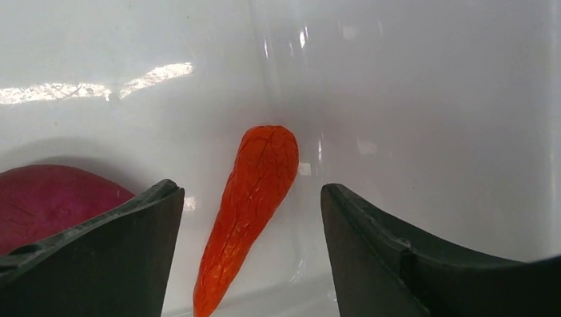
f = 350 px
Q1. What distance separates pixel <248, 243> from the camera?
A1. 21.2 centimeters

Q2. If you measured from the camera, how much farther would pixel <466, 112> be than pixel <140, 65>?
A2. 5.0 centimeters

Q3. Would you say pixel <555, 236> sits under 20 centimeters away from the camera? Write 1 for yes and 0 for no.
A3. 0

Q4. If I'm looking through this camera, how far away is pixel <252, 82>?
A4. 21.1 centimeters

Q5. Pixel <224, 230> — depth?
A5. 20.9 centimeters

